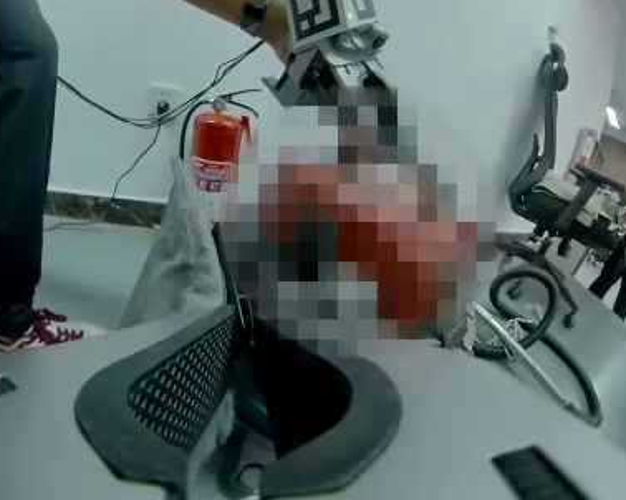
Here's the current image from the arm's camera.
depth to the spot at pixel x=101, y=287: 19 inches.
closer to viewer the spot at pixel x=393, y=70 vs the spot at pixel x=116, y=252: The spot at pixel x=116, y=252.
estimated depth of the spot at pixel x=202, y=166: 21 inches.
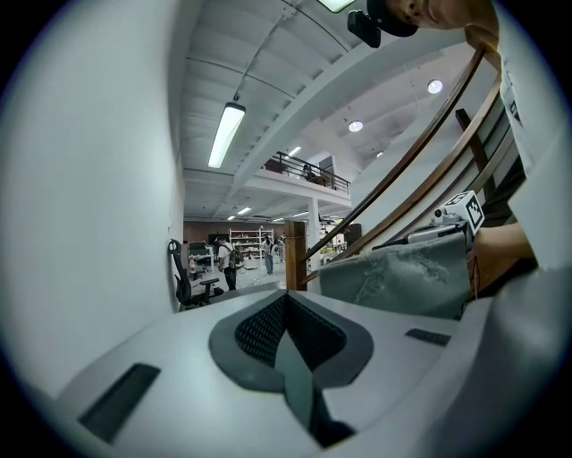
depth to the spot at pixel x=324, y=241: 41 inches.
closer to viewer the spot at pixel x=257, y=207 vs the spot at pixel x=172, y=271: The spot at pixel x=172, y=271.
estimated depth of the spot at pixel x=335, y=161: 233 inches.
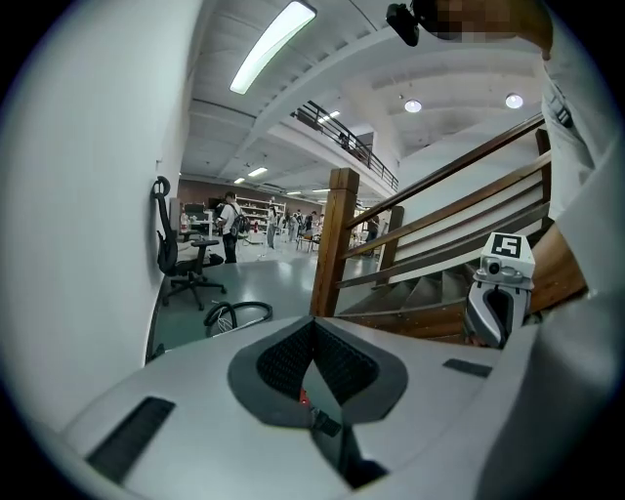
depth to the spot at pixel x=338, y=151: 126 inches.
closer to viewer the spot at pixel x=191, y=306 vs the spot at pixel x=425, y=276: The spot at pixel x=191, y=306.
estimated depth of the spot at pixel x=220, y=124: 82 inches.
